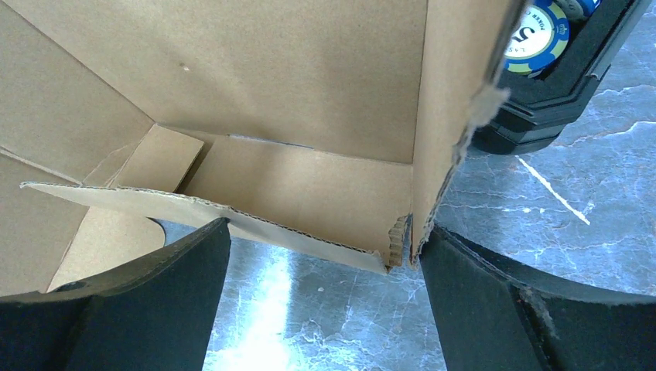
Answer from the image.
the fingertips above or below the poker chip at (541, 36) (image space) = below
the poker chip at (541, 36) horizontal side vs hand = right
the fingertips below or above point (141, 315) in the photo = above
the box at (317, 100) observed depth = 0.151m
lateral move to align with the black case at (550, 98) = 0.088m right
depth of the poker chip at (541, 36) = 0.139m
